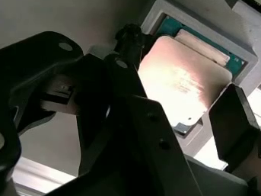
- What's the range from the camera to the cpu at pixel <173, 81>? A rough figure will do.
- approximately 15 centimetres
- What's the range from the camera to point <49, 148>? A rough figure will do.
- approximately 20 centimetres
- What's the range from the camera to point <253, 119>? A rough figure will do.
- approximately 12 centimetres
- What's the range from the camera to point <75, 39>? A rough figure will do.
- approximately 15 centimetres
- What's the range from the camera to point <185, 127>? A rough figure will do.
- approximately 16 centimetres
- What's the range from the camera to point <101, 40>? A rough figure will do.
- approximately 15 centimetres
